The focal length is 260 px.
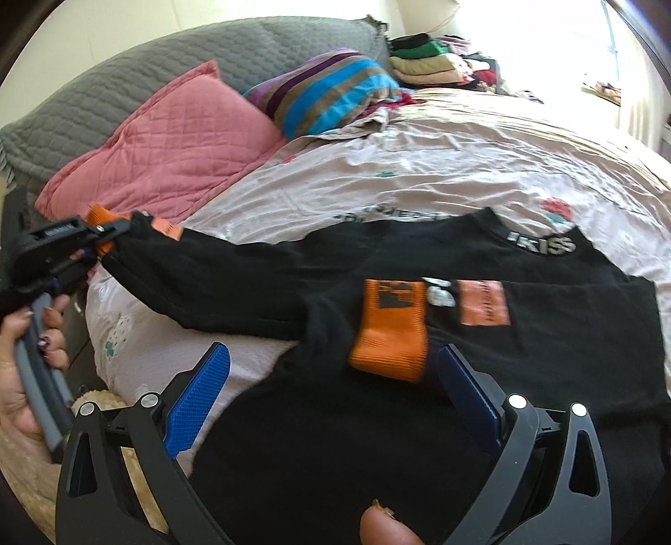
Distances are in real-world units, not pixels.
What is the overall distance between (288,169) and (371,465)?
1.743ft

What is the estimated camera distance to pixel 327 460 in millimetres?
129

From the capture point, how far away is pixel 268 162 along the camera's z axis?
0.585 meters

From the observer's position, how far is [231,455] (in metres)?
0.135

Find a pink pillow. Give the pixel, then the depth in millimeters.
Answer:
[168, 141], 499 millimeters

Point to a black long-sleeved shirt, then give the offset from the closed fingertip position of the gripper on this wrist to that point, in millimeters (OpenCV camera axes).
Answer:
[377,418], offset (27, 56, 18)

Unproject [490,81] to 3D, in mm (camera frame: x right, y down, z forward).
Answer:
(1282, -1583, 1349)

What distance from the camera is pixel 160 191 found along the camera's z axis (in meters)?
0.478

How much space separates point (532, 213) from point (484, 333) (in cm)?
23.0

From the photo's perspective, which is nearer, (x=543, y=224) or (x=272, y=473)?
(x=272, y=473)

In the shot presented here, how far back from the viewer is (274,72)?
759mm

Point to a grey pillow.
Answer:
(126, 84)

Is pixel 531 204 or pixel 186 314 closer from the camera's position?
pixel 186 314

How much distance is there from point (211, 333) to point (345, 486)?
0.640ft

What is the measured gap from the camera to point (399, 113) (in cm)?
66.7

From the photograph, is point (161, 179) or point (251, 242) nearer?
point (251, 242)

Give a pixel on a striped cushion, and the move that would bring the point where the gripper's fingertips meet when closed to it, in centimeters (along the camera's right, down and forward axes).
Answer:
(332, 93), offset (-0.5, -58.7, 50.7)

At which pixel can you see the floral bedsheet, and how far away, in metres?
(461, 159), 0.410 metres

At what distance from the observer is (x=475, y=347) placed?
17.4cm

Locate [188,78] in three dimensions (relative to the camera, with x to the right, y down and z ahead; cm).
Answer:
(-45.3, -61.6, 52.8)

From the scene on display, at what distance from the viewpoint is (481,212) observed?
26.7 centimetres

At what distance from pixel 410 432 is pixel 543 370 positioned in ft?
0.391
